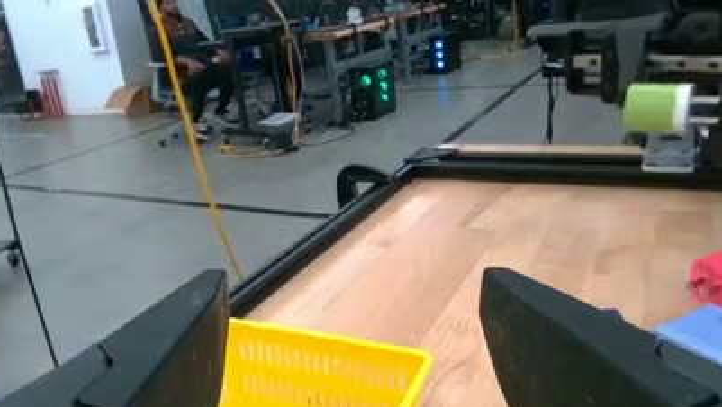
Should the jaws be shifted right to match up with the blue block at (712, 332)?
yes
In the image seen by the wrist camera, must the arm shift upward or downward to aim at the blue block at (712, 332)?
down
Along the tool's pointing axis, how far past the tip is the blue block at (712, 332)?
20.9 cm
